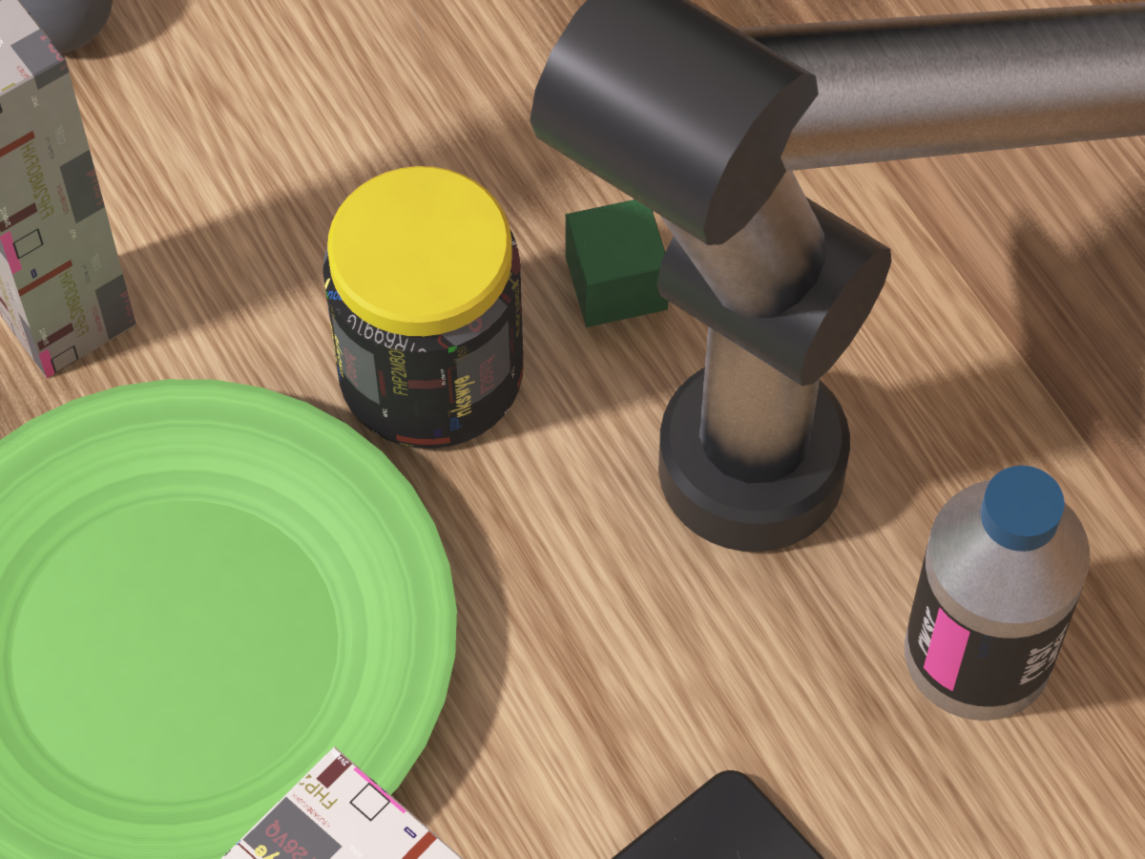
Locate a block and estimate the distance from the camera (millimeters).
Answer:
(614, 261), 1260 millimeters

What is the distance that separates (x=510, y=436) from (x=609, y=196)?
13.2cm

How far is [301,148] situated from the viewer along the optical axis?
1.334m

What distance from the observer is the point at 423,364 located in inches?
46.74

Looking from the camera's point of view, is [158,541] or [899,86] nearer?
[899,86]

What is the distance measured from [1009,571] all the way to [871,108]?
0.250 m

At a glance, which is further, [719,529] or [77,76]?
[77,76]

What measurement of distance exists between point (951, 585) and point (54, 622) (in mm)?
378

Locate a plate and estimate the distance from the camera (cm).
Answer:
(204, 618), 121.7 cm

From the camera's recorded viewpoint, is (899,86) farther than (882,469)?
No

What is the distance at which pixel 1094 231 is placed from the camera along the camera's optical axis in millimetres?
1156

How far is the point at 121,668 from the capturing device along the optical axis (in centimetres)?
120.6

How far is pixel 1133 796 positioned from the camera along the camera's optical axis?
1.183 m

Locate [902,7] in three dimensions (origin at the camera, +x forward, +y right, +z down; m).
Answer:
(1.224, 0.140, -0.179)

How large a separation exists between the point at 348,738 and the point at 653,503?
6.69 inches

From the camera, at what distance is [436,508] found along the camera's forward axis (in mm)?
1246

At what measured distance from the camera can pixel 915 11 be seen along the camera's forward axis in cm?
121.4

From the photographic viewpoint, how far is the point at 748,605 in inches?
48.18

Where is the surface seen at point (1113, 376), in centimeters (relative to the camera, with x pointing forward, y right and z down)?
(120.3, 22.5, -2.2)
